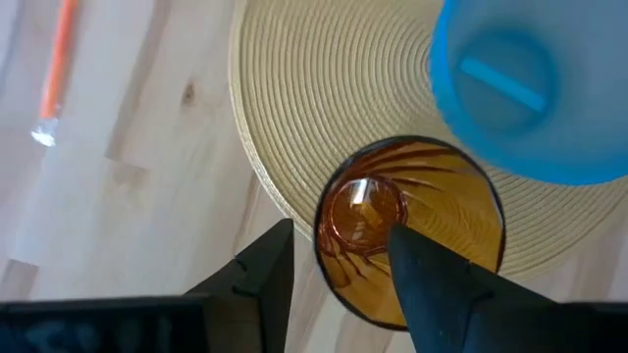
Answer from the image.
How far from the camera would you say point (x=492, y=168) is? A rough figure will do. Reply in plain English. Point (x=492, y=168) appears at a camera distance of 10 in.
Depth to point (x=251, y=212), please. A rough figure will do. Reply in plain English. Measured from the camera, point (x=251, y=212) is 10 in away.
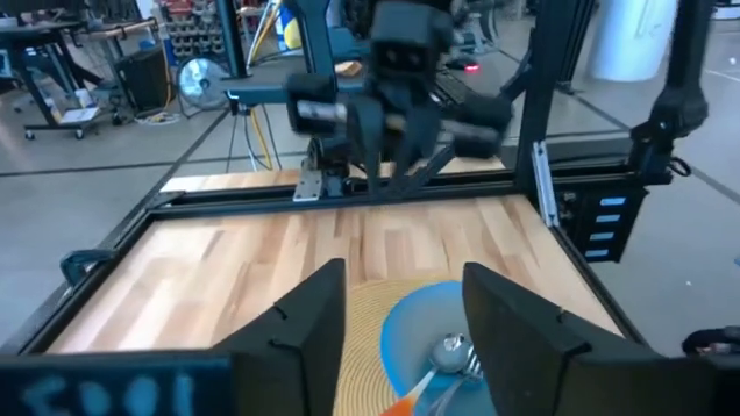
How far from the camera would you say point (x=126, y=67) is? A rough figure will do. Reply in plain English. Point (x=126, y=67) appears at a camera distance of 143 in.
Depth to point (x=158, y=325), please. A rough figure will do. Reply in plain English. Measured from the camera, point (x=158, y=325) is 20 in away.
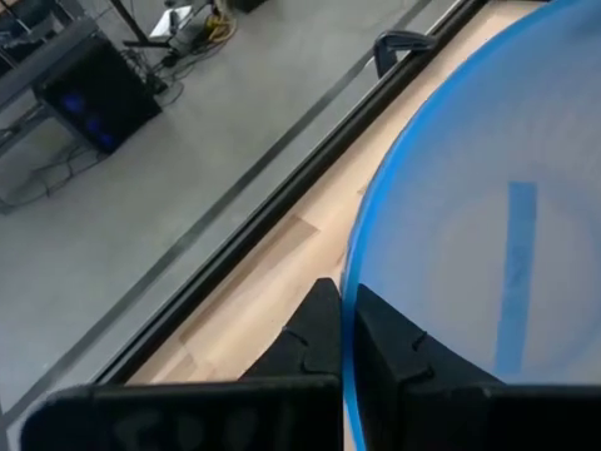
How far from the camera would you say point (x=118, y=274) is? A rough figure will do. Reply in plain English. Point (x=118, y=274) appears at a camera distance of 72 in.
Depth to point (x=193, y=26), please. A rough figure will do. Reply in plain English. Measured from the camera, point (x=193, y=26) is 110 in away.
